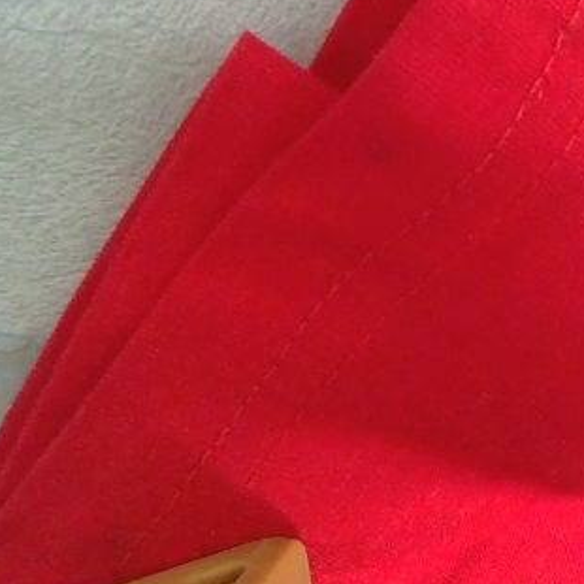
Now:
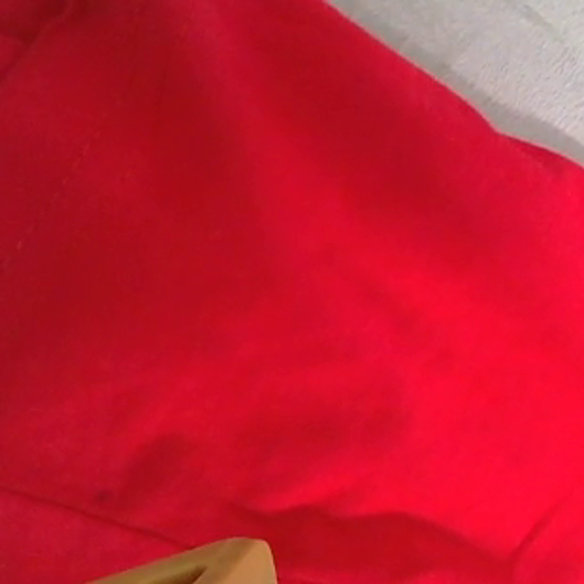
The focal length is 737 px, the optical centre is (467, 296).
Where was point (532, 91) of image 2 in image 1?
out of view
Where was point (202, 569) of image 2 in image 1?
on the gripper
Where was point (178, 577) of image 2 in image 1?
on the gripper
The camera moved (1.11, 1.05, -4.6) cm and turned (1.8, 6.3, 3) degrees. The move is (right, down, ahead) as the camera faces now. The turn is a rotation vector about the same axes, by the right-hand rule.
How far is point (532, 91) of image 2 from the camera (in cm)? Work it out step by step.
Same point in image 1: out of view, so can't triangulate
Depth ~ 15.8 cm
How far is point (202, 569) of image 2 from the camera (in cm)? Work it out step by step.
Same point in image 1: it moves with the camera, so can't triangulate
Depth ~ 8.1 cm
